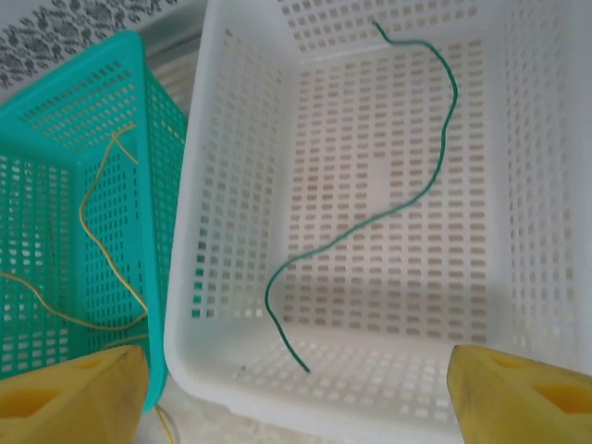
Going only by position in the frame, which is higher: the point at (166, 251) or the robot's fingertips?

the point at (166, 251)

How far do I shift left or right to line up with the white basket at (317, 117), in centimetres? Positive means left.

-2.2

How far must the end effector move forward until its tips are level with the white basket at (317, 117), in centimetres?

30.3

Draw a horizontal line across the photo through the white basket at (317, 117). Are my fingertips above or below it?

below

